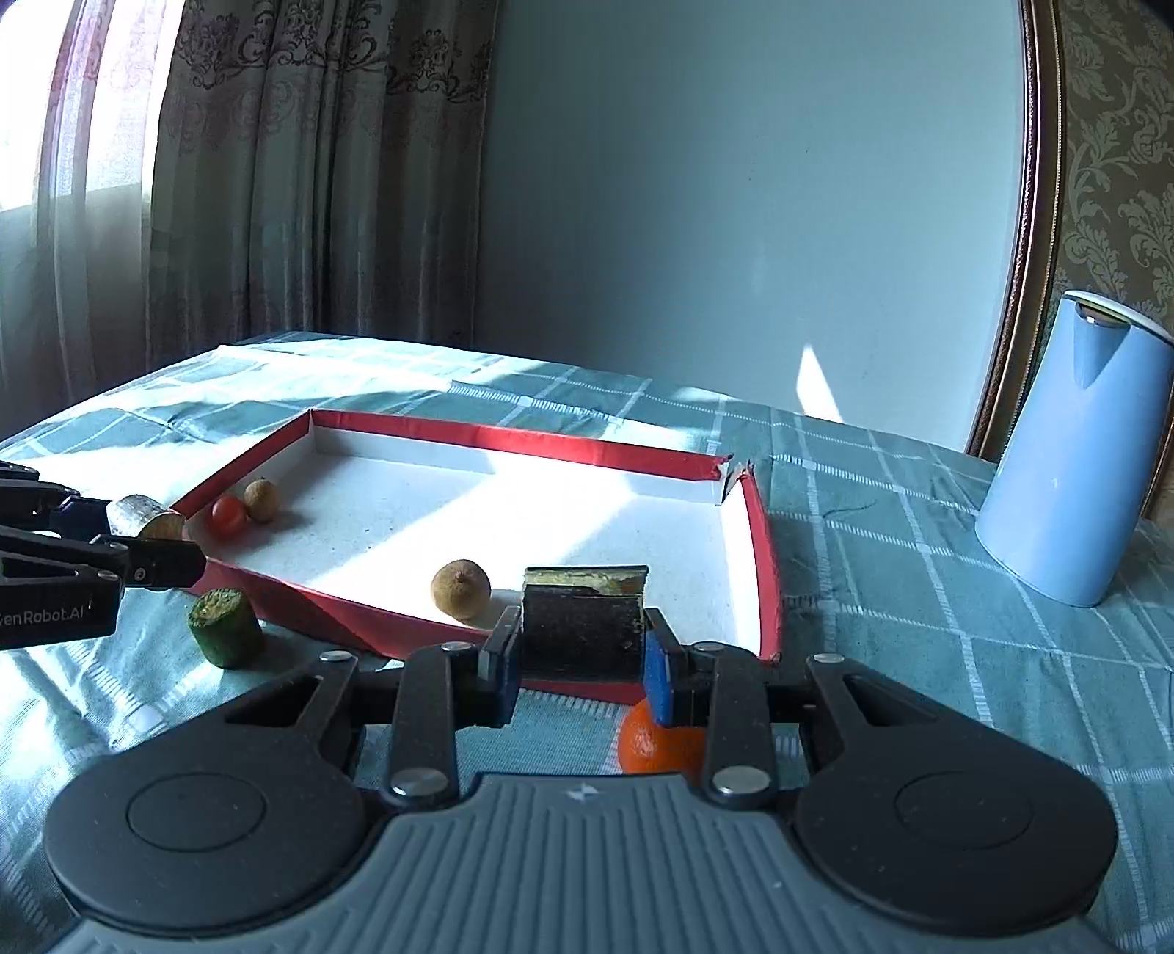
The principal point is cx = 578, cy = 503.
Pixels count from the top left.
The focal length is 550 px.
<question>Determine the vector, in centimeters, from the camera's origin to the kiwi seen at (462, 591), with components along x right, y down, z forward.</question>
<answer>(-5.4, 4.7, 24.5)</answer>
